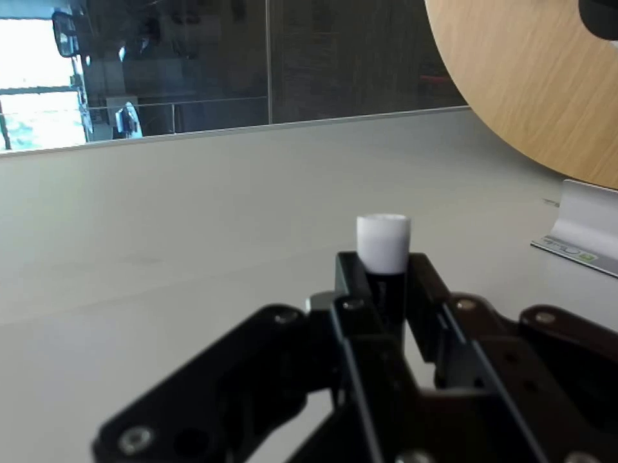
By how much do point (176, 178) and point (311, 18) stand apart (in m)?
1.257

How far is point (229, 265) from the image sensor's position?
423 mm

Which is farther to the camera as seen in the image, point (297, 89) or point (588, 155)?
point (297, 89)

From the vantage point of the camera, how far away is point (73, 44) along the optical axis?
1.278 m

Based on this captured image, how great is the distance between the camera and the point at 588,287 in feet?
1.173

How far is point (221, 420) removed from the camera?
90 mm

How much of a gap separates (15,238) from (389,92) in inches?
70.45

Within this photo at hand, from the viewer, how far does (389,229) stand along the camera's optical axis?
0.514 feet

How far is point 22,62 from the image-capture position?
1.193 meters

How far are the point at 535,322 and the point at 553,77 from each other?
2.066 ft

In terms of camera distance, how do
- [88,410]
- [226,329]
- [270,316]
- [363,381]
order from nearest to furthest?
1. [363,381]
2. [270,316]
3. [88,410]
4. [226,329]

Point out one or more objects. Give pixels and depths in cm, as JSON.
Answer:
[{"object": "marker", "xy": [384, 257], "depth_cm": 15.7}]

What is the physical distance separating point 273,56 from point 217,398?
1706 millimetres

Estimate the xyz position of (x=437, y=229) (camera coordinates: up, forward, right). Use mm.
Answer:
(2, 474, 127)

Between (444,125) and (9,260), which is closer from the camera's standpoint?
(9,260)

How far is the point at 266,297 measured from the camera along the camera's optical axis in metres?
0.338

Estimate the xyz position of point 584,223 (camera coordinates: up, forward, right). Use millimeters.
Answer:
(7, 412, 235)

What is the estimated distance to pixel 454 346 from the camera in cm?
12.1
